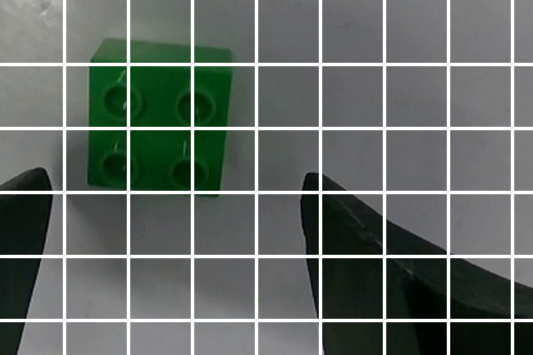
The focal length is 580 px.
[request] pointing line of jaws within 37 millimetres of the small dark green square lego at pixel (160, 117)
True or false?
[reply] true
